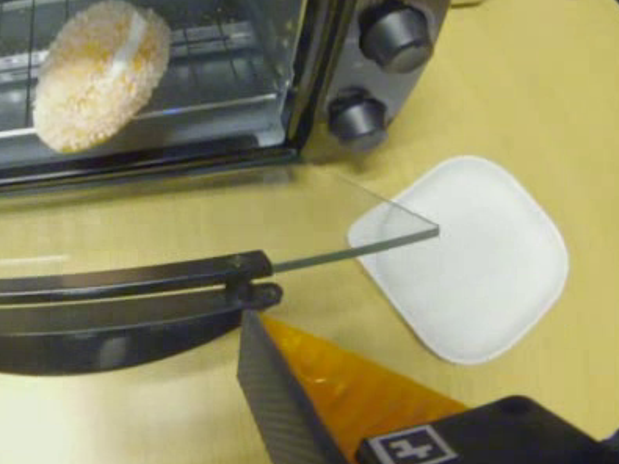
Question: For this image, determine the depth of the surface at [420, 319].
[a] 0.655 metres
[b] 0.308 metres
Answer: b

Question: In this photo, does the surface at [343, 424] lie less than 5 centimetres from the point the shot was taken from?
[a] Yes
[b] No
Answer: b

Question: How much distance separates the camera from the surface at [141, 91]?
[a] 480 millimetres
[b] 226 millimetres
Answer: b

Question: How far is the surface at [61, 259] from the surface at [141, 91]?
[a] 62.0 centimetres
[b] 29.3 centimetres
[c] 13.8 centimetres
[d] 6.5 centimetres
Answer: c

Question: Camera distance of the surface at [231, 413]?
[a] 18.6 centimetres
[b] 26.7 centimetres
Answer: b

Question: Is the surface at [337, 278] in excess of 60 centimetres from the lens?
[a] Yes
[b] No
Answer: b

